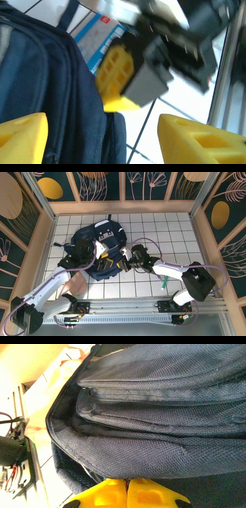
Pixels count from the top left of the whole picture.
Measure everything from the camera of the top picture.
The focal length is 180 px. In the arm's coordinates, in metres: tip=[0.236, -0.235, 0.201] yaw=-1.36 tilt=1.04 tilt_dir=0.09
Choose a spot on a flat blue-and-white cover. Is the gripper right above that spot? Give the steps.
Flat blue-and-white cover: at (95, 38)
Going straight down, the gripper lands at: (84, 141)
Gap right in the picture ≈ 0.028 m
Gap up in the picture ≈ 0.203 m
Picture right, in the arm's axes = (cos(yaw), sin(yaw)) = (cos(-1.36), sin(-1.36)) = (0.209, -0.978)
Picture up, in the arm's axes = (-sin(yaw), cos(yaw)) = (0.978, 0.209)
Move = gap right · picture right + gap up · picture up = 0.028 · (0.209, -0.978) + 0.203 · (0.978, 0.209) = (0.204, 0.015) m
New position = tip + move = (0.236, -0.235) + (0.204, 0.015) = (0.440, -0.220) m
Length of the move = √(0.204² + 0.015²) = 0.205 m
Lined up (within 0.02 m)? 0.205 ≥ 0.02, so no
